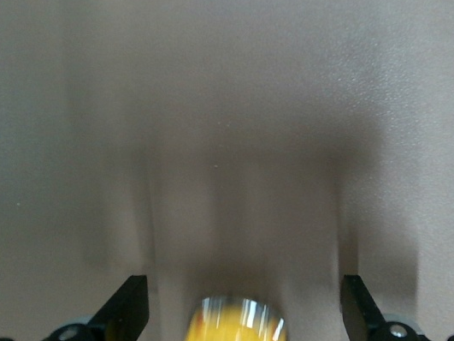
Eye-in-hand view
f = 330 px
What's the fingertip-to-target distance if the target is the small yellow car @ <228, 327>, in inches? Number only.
1.0

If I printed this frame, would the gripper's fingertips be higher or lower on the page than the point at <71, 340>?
higher

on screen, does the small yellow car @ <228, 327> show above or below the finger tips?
below

